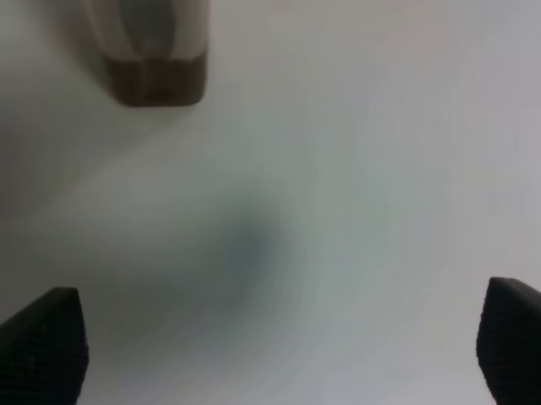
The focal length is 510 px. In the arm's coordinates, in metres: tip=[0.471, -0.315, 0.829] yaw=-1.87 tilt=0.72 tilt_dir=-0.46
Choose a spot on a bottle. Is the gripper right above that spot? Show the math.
Bottle: pixel (141, 51)
Where the gripper would land: (254, 349)
Error right in the image ≈ -0.041 m
Error up in the image ≈ 0.093 m
Image right, in the arm's axes = (cos(yaw), sin(yaw)) = (cos(-1.87), sin(-1.87)) = (-0.295, -0.956)
Image up, in the arm's axes = (-sin(yaw), cos(yaw)) = (0.956, -0.295)
Move = error right × image right + error up × image up = -0.041 × (-0.295, -0.956) + 0.093 × (0.956, -0.295) = (0.101, 0.012) m
New position = tip + move = (0.471, -0.315) + (0.101, 0.012) = (0.572, -0.303) m
Distance to move = √(0.101² + 0.012²) = 0.102 m
Lined up (within 0.02 m)? 0.102 ≥ 0.02, so no
